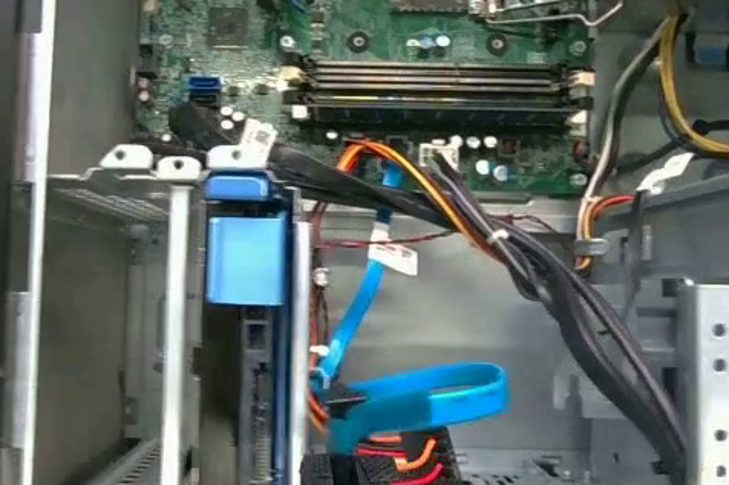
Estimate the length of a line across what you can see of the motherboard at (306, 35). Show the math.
Actual size ~ 24.3 cm
Endpoints: (140, 35), (588, 35)
Size in the image = 588 - 140 = 448 px
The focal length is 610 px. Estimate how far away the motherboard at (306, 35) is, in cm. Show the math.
Distance = focal length * actual size / size in the image = 610 * 24.3 / 448 = 33.1 cm
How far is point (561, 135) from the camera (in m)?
0.323
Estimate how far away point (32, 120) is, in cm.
17.7
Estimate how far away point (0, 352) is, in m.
0.169
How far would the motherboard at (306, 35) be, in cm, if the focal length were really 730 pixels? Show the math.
Distance = focal length * actual size / size in the image = 730 * 24.3 / 448 = 39.6 cm
